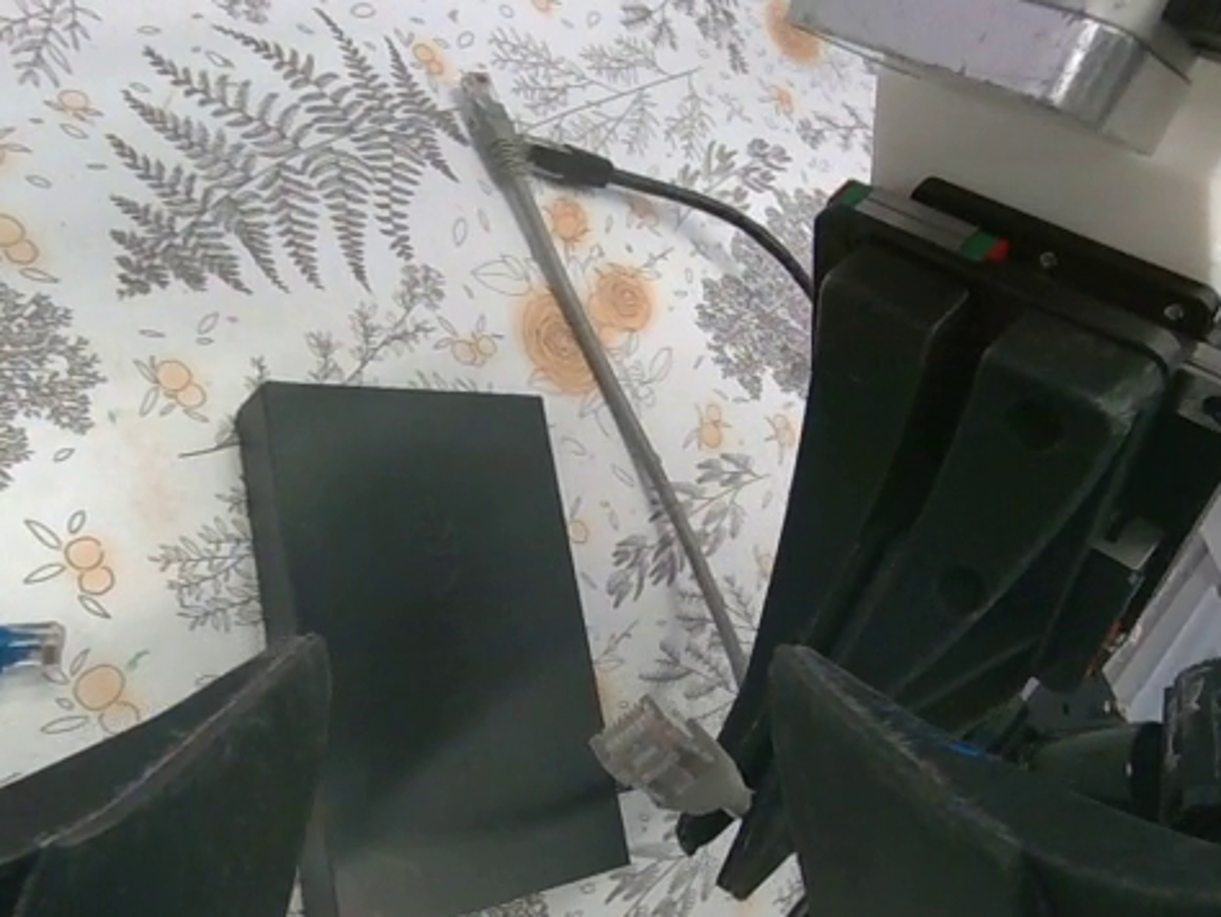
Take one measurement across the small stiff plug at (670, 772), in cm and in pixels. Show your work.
Physical size ~ 1.4 cm
Edge pixels: (654, 799), (698, 727)
Size in pixels = sqrt((698 - 654)**2 + (799 - 727)**2) = 84 px
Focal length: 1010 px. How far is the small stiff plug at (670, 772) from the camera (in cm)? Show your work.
Distance = focal length * physical size / size in pixels = 1010 * 1.4 / 84 = 16.8 cm
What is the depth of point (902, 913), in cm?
8.9
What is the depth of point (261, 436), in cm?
29.1
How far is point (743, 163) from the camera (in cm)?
49.1
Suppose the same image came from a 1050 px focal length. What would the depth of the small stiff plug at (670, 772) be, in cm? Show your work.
Distance = focal length * physical size / size in pixels = 1050 * 1.4 / 84 = 17.5 cm
